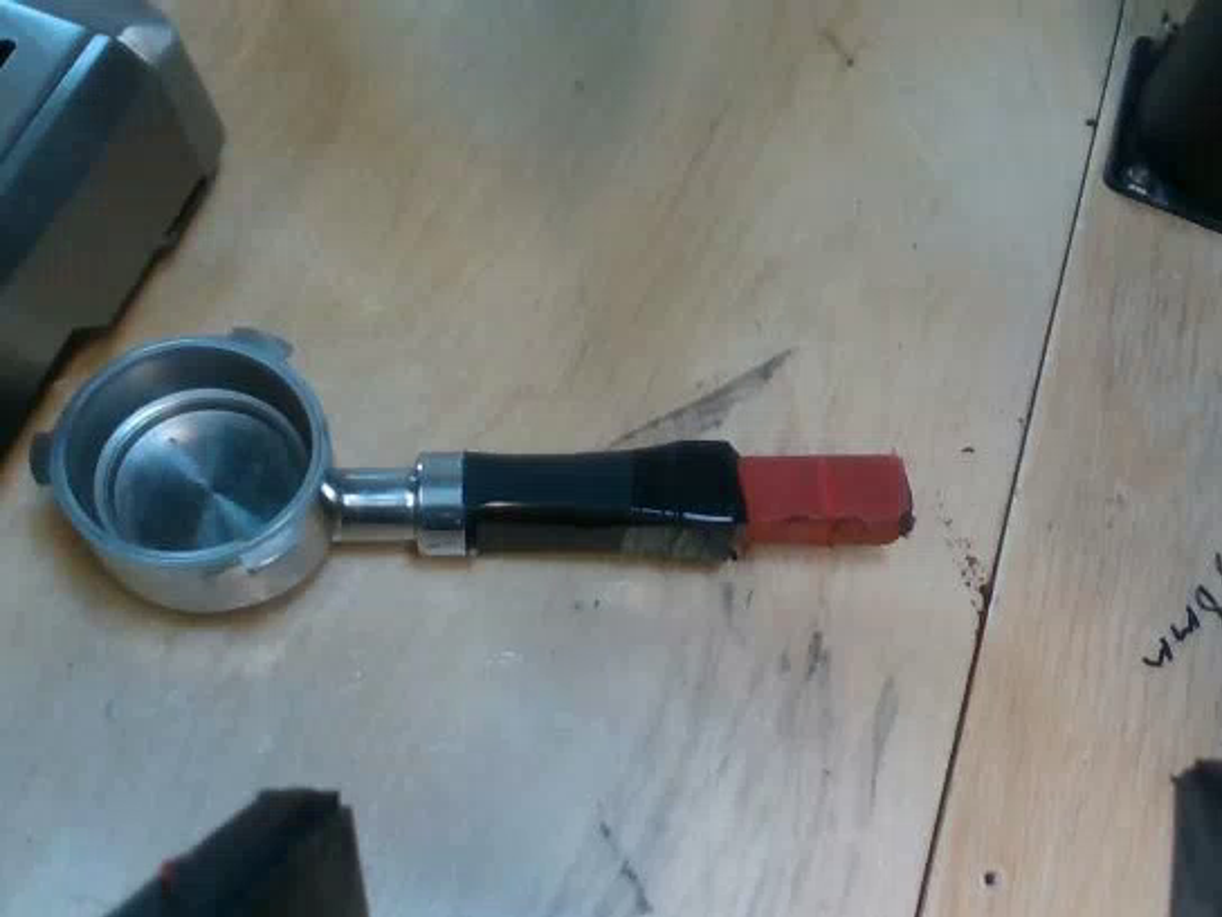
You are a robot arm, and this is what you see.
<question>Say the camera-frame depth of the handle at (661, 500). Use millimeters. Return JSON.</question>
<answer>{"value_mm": 348}</answer>
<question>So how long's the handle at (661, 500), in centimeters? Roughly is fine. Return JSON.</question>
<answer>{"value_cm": 7}</answer>
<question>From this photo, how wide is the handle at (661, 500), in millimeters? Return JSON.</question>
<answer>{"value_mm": 26}</answer>
